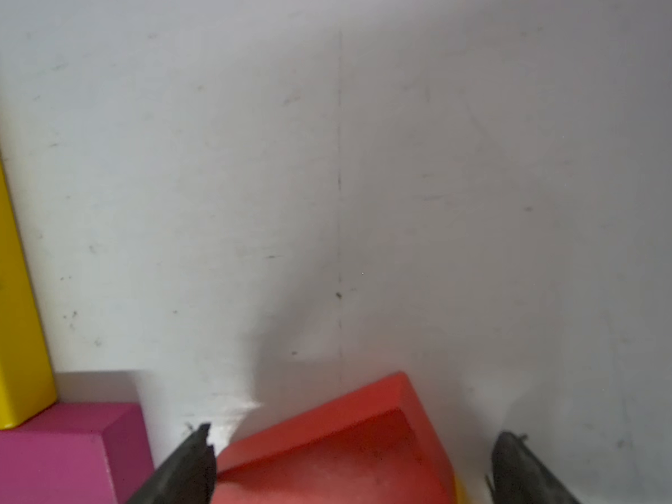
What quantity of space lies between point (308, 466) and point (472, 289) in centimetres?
5.6

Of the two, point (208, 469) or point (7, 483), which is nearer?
point (208, 469)

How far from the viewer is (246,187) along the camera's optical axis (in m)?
0.098

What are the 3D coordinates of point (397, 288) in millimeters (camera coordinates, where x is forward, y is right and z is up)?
(95, 16, -9)

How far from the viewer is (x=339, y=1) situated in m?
0.085

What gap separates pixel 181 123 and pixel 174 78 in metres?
0.010

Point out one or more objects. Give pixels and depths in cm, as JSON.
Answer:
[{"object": "red block", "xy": [327, 480], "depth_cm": 9.2}]

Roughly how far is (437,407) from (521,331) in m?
0.028

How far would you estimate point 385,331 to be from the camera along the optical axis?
0.098 meters

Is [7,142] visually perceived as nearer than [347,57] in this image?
No

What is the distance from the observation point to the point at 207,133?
0.318 ft

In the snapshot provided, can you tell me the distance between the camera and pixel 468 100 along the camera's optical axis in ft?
0.274

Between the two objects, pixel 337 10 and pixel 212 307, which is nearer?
pixel 337 10

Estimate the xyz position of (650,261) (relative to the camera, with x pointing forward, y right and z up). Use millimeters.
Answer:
(82, 70, -2)

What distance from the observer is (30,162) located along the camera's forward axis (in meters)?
0.111

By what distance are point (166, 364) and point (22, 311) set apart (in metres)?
0.047

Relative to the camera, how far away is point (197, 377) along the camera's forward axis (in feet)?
0.370

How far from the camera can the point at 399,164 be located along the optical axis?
0.089 metres
